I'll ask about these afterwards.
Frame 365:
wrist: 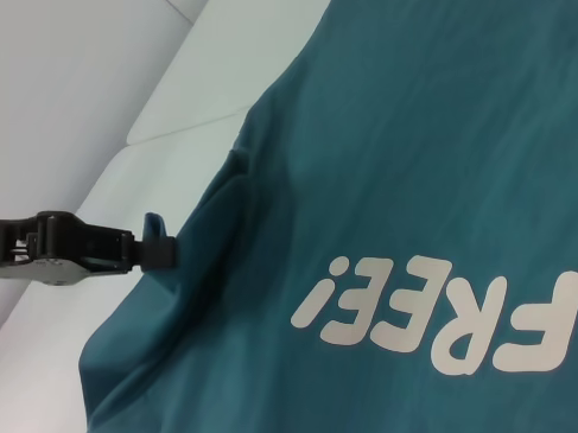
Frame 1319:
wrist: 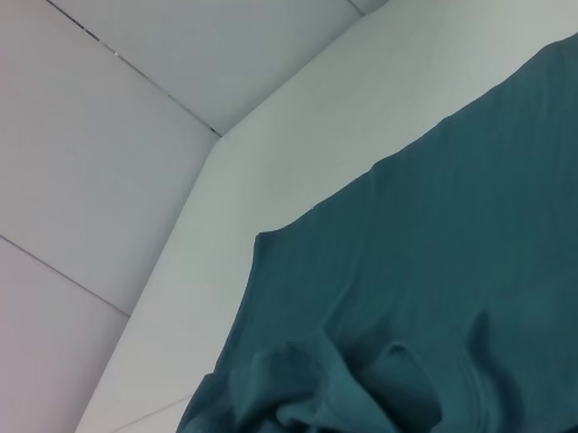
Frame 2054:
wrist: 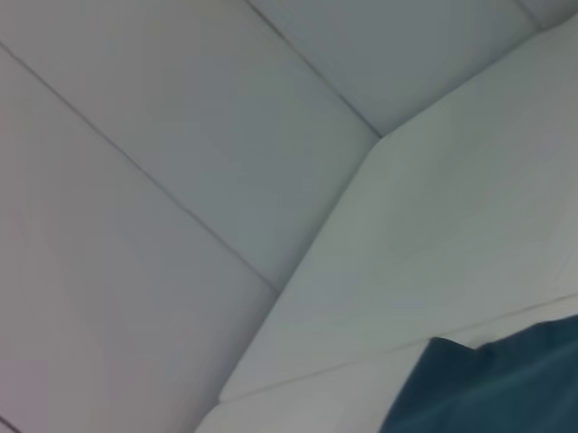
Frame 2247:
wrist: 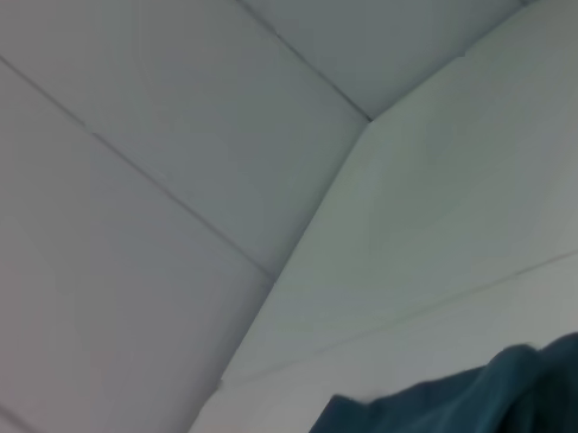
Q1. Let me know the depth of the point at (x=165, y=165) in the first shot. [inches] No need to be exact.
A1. approx. 30 inches

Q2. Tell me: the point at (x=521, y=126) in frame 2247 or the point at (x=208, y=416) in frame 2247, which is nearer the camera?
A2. the point at (x=521, y=126) in frame 2247

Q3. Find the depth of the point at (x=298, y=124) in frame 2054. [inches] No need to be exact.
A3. approx. 51 inches

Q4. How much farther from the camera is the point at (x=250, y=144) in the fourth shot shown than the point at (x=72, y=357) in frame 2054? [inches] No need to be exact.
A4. 9 inches

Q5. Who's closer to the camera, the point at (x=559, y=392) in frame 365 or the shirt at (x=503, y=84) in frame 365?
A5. the point at (x=559, y=392) in frame 365

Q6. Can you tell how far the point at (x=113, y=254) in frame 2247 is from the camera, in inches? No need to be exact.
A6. approx. 41 inches

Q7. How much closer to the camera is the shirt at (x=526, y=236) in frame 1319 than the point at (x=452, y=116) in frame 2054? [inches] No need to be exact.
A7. 27 inches

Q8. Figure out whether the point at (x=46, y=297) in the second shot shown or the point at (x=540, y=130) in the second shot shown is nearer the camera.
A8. the point at (x=540, y=130) in the second shot shown

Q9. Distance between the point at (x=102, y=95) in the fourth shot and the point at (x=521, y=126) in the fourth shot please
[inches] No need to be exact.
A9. approx. 25 inches

